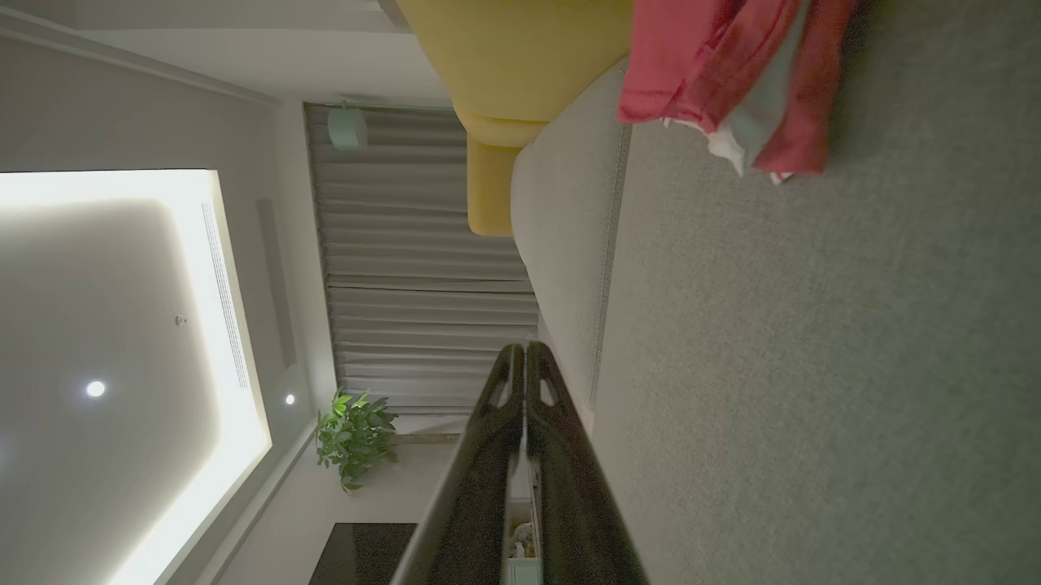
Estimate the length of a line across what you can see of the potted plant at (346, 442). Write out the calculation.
Real size ≈ 77.4 cm
Opposite edges: (318, 463), (389, 412)
Size in pixels = √((389 - 318)² + (463 - 412)²) = 87 px
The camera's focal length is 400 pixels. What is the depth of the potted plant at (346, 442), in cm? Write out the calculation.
Depth = focal length × real size / size in pixels = 400 × 77.4 / 87 = 355.9 cm
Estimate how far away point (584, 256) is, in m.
0.619
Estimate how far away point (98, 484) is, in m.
2.104
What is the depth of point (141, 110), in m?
2.051
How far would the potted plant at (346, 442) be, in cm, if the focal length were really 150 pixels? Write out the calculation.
Depth = focal length × real size / size in pixels = 150 × 77.4 / 87 = 133.4 cm
